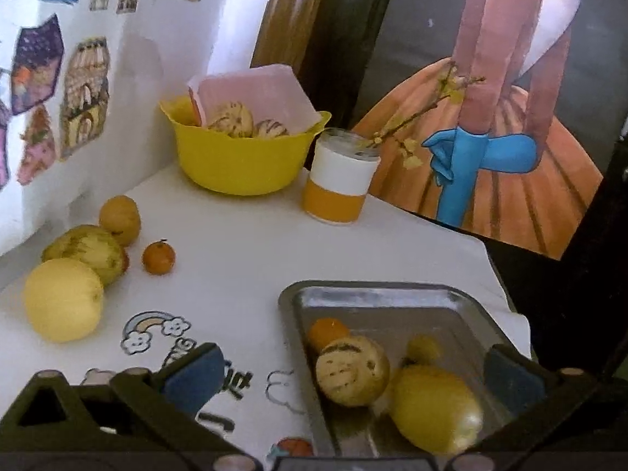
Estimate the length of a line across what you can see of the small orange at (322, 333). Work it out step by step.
Real size ~ 2.9 cm
Edges: (308, 342), (341, 322)
Apparent size = sqrt((341 - 308)**2 + (342 - 322)**2) = 39 px
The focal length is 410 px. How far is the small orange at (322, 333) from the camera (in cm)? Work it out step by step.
Distance from the camera = focal length * real size / apparent size = 410 * 2.9 / 39 = 30.5 cm
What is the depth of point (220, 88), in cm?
43.8
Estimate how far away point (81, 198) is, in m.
0.34
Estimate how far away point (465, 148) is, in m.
0.82
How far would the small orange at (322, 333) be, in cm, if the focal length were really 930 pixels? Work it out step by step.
Distance from the camera = focal length * real size / apparent size = 930 * 2.9 / 39 = 69.2 cm
